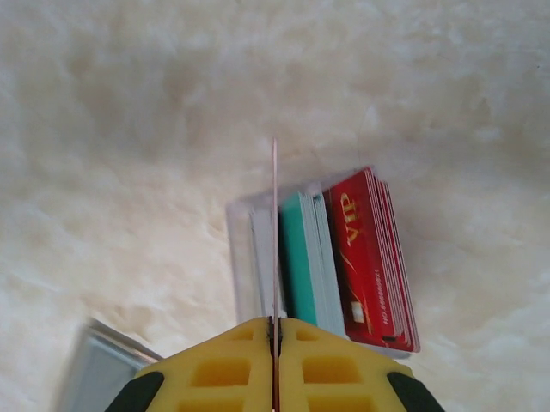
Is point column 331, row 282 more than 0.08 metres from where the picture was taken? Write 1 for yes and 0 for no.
1

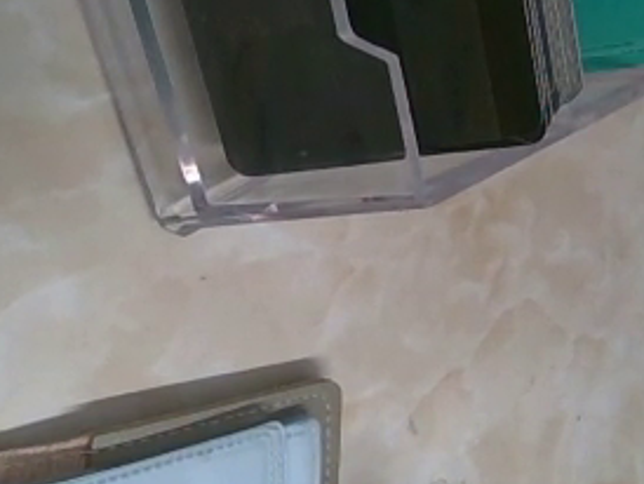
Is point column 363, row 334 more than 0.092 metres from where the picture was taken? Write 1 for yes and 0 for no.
1

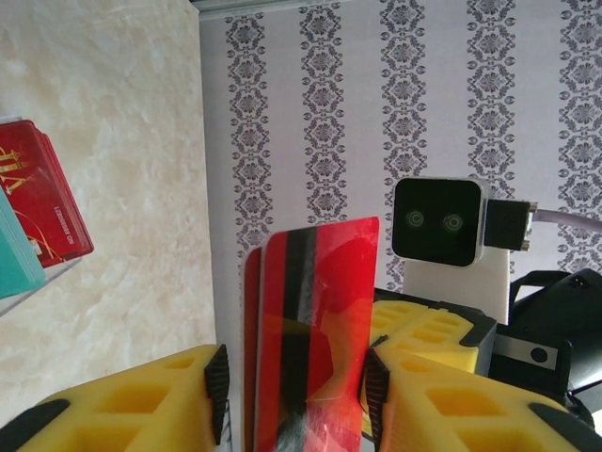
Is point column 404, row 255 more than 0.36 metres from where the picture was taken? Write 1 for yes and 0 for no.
0

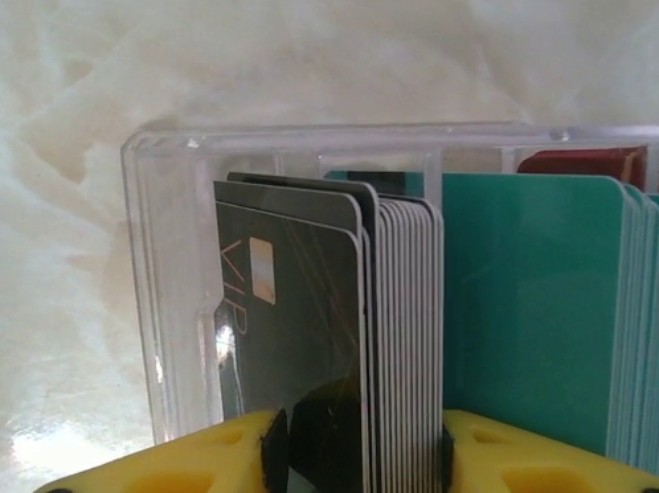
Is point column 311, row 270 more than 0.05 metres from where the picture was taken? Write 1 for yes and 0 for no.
1

